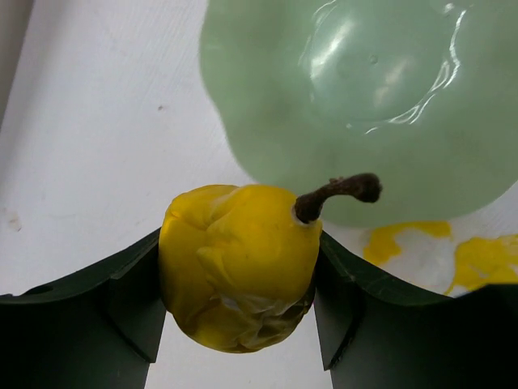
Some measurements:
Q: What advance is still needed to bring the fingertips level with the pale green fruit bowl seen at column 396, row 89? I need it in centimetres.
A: around 12.3 cm
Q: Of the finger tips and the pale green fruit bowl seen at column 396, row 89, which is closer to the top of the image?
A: the pale green fruit bowl seen at column 396, row 89
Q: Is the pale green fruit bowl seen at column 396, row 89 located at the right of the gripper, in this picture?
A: yes
